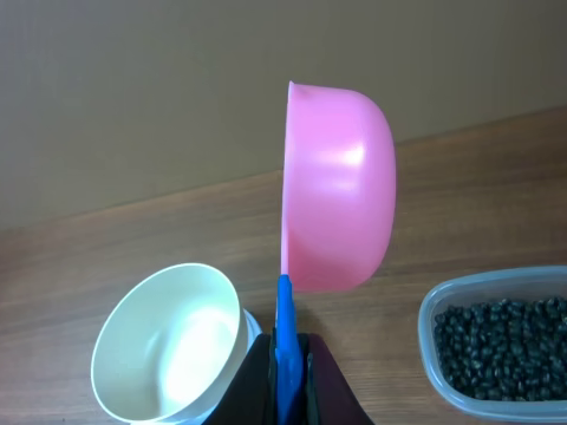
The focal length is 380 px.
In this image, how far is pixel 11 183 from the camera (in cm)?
72.8

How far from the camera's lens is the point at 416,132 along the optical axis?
584 millimetres

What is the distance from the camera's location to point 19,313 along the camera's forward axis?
0.648 m

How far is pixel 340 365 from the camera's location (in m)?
0.411

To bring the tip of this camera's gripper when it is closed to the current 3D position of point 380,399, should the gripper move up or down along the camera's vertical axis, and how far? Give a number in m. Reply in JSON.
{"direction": "down", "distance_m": 0.151}

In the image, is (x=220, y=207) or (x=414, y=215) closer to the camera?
(x=414, y=215)

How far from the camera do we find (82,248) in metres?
0.705

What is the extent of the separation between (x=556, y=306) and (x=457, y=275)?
10.7 centimetres

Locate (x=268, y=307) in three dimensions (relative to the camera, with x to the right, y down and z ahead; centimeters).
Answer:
(-1.8, 12.1, 48.7)

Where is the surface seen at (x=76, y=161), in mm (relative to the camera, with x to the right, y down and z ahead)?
(-362, -90, 672)

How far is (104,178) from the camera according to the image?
70.1cm

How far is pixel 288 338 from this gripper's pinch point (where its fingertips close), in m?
0.016

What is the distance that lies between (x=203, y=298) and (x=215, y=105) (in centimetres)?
28.4

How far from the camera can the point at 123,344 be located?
0.429 m

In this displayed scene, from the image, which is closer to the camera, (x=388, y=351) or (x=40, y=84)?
(x=388, y=351)

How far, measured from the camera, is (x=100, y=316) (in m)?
0.577

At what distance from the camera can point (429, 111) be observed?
1.816ft

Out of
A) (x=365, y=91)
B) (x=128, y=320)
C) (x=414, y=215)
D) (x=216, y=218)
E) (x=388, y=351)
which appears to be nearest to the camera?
(x=388, y=351)

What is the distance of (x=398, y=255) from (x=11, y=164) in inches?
26.86

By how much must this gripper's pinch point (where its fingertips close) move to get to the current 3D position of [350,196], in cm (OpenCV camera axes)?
(1.7, -3.9, 1.4)

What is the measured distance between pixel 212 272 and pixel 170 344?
10.9 centimetres

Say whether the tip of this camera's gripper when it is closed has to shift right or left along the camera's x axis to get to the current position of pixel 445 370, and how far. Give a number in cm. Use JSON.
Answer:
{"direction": "right", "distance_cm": 13.9}

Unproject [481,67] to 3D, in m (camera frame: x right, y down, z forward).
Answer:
(0.262, -0.192, 0.499)

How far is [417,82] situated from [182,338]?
451 mm

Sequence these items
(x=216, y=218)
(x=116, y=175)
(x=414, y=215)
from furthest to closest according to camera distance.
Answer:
(x=116, y=175) > (x=216, y=218) > (x=414, y=215)

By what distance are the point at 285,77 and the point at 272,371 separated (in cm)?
50.4

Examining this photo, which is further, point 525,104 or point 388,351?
point 525,104
